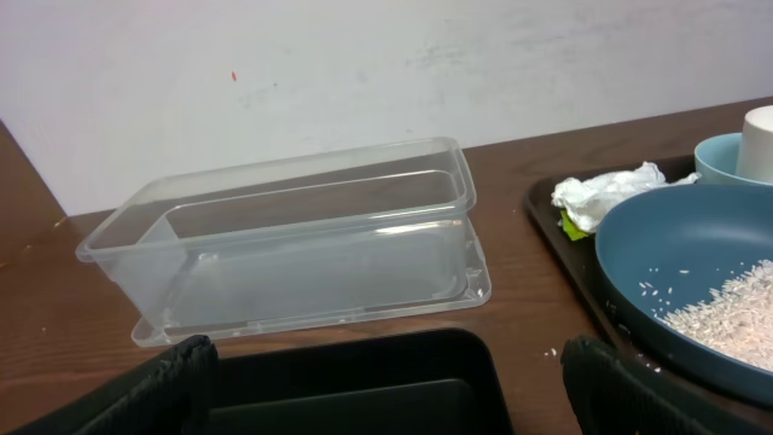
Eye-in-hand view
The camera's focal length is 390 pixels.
How much more must the gripper move forward for its fingers to be level with the light blue bowl located at (718, 149), in centimetres? Roughly is fine. Number only.
30
Are my fingertips within 70 cm of the white cup located at (755, 152)? Reply YES or NO.
YES
To center the gripper on the light blue bowl located at (718, 149), go left or right?
right
